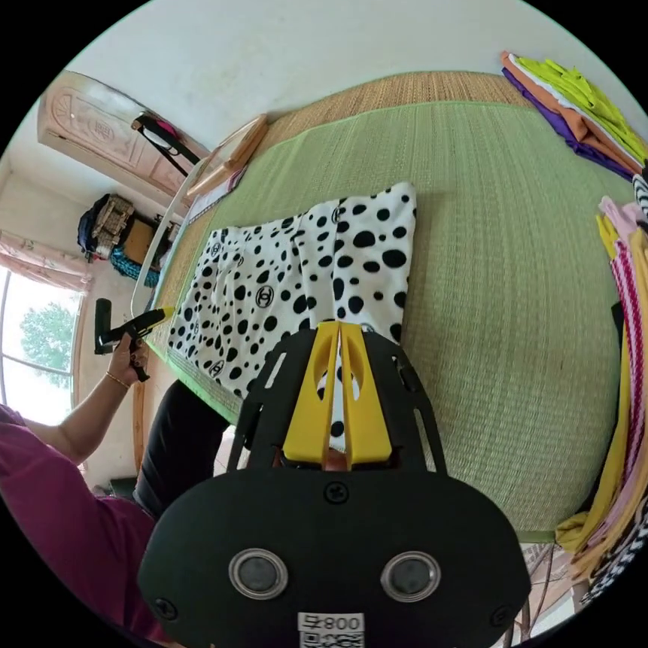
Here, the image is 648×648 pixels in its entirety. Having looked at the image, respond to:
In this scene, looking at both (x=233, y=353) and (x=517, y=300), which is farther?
(x=233, y=353)

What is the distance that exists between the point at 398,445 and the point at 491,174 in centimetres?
35.8

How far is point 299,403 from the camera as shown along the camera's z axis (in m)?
0.07

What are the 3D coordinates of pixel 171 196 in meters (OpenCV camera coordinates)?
(-1.368, -1.131, 1.400)

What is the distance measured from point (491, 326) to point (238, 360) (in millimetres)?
353

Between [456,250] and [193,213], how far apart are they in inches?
37.12

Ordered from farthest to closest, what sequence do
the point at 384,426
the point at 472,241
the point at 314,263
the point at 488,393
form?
the point at 314,263 > the point at 472,241 > the point at 488,393 > the point at 384,426

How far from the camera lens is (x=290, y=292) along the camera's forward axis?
31.5 cm

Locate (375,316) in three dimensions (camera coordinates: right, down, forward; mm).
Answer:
(54, -8, 219)

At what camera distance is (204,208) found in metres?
0.67

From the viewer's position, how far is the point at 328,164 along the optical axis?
370 mm

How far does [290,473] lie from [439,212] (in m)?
0.30

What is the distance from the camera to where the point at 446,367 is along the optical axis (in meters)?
0.18

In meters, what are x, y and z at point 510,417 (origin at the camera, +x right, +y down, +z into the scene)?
(0.173, 0.086, 0.136)

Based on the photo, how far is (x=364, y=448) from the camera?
0.06 m

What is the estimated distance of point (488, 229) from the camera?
7.46 inches

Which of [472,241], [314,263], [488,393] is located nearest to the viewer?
[488,393]

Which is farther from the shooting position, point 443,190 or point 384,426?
point 443,190

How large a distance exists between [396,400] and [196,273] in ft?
1.95

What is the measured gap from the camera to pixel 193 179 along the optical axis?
2.488 feet

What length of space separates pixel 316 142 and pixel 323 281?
0.42m

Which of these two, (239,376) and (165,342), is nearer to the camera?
(239,376)

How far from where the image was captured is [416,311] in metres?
0.21
